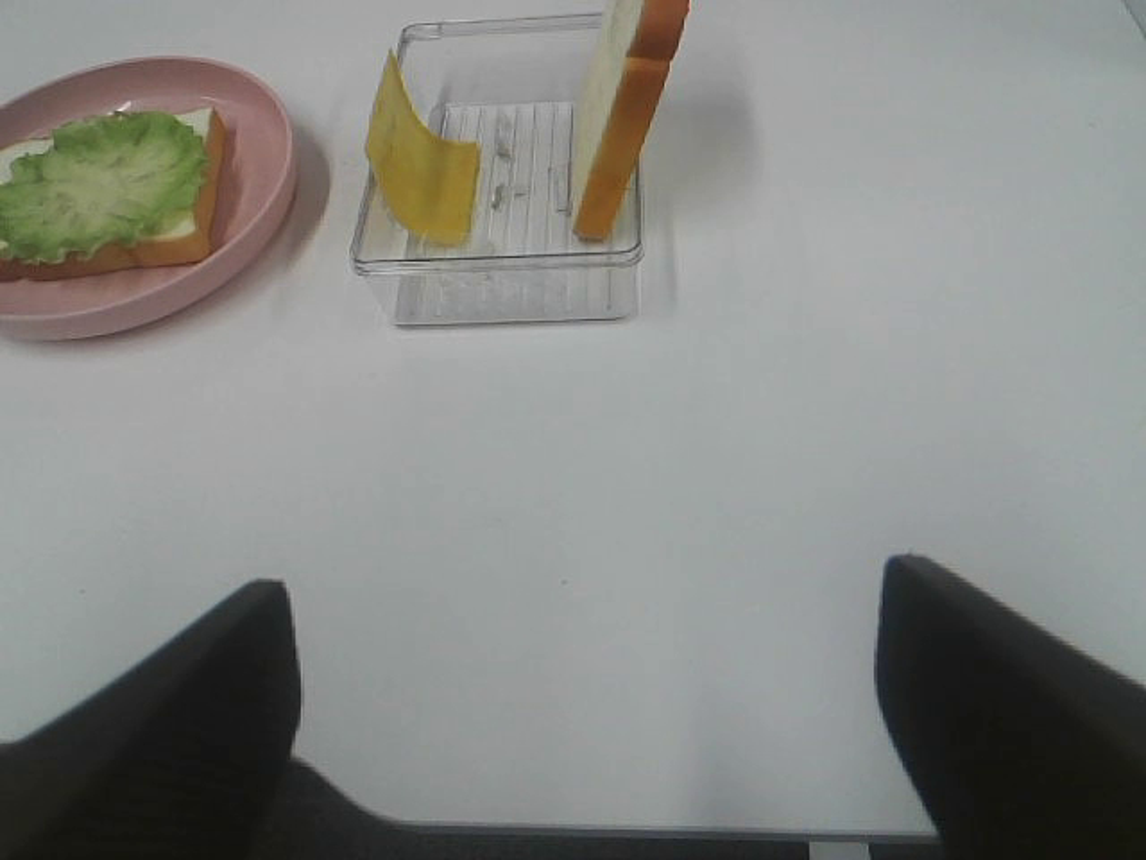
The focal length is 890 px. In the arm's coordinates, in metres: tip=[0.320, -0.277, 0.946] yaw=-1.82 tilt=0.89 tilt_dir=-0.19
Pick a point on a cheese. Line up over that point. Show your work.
Cheese: at (421, 165)
Going straight down, the gripper lands at: (607, 807)
Gap right in the picture ≈ -0.093 m
Gap up in the picture ≈ 0.319 m
Picture right, in the arm's axes = (cos(yaw), sin(yaw)) = (cos(-1.82), sin(-1.82)) = (-0.247, -0.969)
Picture up, in the arm's axes = (-sin(yaw), cos(yaw)) = (0.969, -0.247)
Move = gap right × picture right + gap up × picture up = -0.093 × (-0.247, -0.969) + 0.319 × (0.969, -0.247) = (0.332, 0.011) m
New position = tip + move = (0.320, -0.277) + (0.332, 0.011) = (0.652, -0.266) m
Length of the move = √(0.332² + 0.011²) = 0.332 m
Lined up already (within 0.02 m)? 0.332 ≥ 0.02, so no
